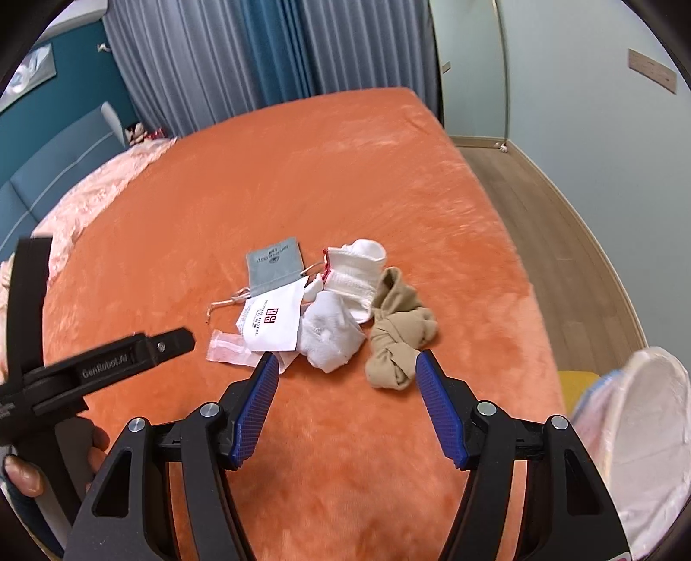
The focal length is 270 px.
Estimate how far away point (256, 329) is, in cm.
23.4
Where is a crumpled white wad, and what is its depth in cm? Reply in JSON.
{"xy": [331, 337], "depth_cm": 21.5}
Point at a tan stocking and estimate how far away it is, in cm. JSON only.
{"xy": [400, 341], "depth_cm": 21.5}
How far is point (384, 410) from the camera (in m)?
0.210
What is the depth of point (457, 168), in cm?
44.1
